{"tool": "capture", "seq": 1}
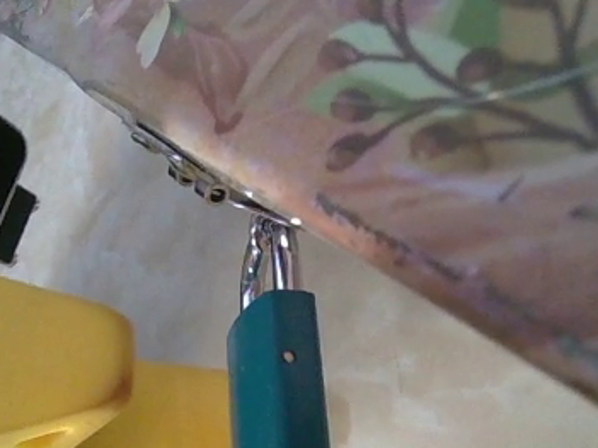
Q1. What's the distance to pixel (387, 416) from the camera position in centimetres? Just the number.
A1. 14.7

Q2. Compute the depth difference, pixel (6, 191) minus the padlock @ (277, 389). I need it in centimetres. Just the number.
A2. 9.1

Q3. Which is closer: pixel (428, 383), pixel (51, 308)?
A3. pixel (51, 308)

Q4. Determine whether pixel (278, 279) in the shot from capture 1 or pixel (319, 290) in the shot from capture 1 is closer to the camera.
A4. pixel (278, 279) in the shot from capture 1

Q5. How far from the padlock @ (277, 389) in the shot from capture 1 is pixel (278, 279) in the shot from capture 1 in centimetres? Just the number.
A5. 1.6

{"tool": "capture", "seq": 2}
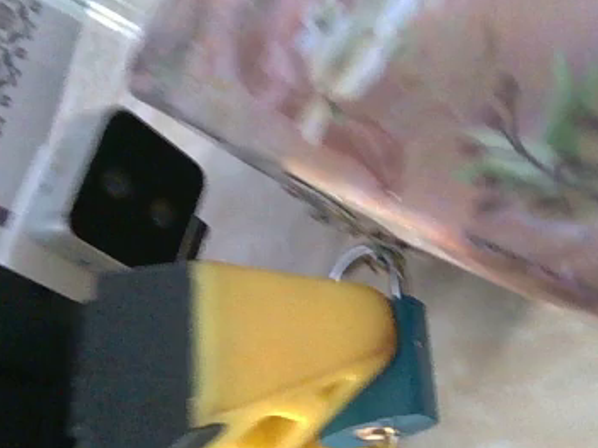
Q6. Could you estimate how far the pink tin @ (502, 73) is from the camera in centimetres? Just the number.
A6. 9.2

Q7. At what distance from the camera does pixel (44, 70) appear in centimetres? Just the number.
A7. 76.8

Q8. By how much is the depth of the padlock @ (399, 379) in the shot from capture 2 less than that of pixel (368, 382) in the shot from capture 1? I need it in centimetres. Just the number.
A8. 3.3

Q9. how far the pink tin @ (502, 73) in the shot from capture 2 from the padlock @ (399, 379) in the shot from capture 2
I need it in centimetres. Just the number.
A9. 5.7

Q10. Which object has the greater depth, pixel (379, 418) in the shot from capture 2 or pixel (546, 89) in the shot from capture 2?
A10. pixel (379, 418) in the shot from capture 2

